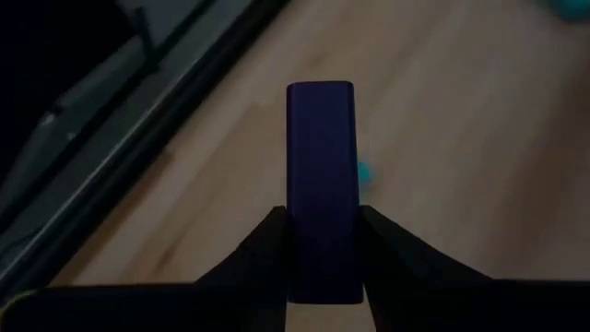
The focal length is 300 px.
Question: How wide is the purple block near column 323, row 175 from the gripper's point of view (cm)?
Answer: approx. 2.3cm

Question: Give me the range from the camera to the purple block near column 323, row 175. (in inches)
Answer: approx. 3.8in

